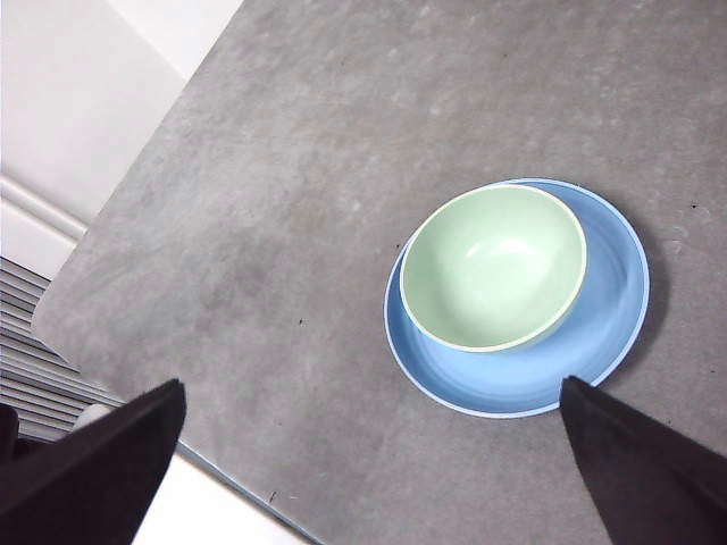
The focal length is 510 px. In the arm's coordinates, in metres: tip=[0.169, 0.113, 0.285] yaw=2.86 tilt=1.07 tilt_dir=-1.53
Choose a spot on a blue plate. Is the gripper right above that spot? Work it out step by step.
Blue plate: at (501, 385)
Spot straight below the gripper: (591, 540)
Error right in the image ≈ -0.038 m
Error up in the image ≈ 0.102 m
Image right, in the arm's axes = (cos(yaw), sin(yaw)) = (cos(2.86), sin(2.86)) = (-0.961, 0.278)
Image up, in the arm's axes = (-sin(yaw), cos(yaw)) = (-0.278, -0.961)
Move = error right × image right + error up × image up = -0.038 × (-0.961, 0.278) + 0.102 × (-0.278, -0.961) = (0.008, -0.109) m
Target = tip + move = (0.169, 0.113) + (0.008, -0.109) = (0.177, 0.004) m
Length of the move = √(0.008² + (-0.109)²) = 0.109 m
Lined up (within 0.02 m)? 0.109 ≥ 0.02, so no
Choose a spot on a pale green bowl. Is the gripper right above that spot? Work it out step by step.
Pale green bowl: at (493, 267)
Spot straight below the gripper: (591, 540)
Error right in the image ≈ -0.027 m
Error up in the image ≈ 0.200 m
Image right, in the arm's axes = (cos(yaw), sin(yaw)) = (cos(2.86), sin(2.86)) = (-0.961, 0.278)
Image up, in the arm's axes = (-sin(yaw), cos(yaw)) = (-0.278, -0.961)
Move = error right × image right + error up × image up = -0.027 × (-0.961, 0.278) + 0.200 × (-0.278, -0.961) = (-0.030, -0.200) m
Target = tip + move = (0.169, 0.113) + (-0.030, -0.200) = (0.139, -0.087) m
Length of the move = √((-0.030)² + (-0.200)²) = 0.202 m
Lined up (within 0.02 m)? 0.202 ≥ 0.02, so no
